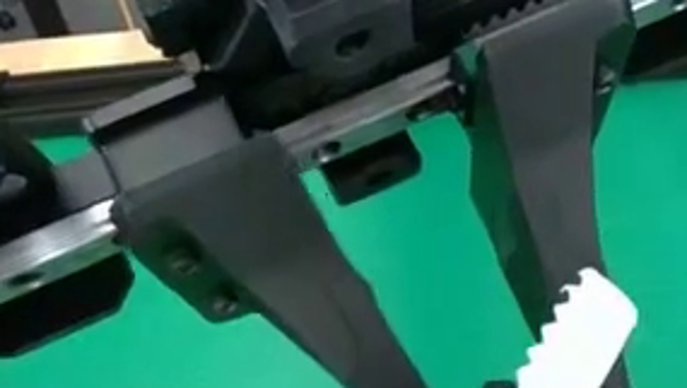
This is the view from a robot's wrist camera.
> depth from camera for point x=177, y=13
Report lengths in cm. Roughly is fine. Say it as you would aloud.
Fourteen centimetres
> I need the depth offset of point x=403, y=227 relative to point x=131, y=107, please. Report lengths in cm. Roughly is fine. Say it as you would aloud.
Thirty-four centimetres
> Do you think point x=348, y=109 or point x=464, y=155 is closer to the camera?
Point x=348, y=109
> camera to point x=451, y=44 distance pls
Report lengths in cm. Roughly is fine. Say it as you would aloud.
Fifteen centimetres
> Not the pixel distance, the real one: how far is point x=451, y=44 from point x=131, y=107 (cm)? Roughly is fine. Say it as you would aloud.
Six centimetres
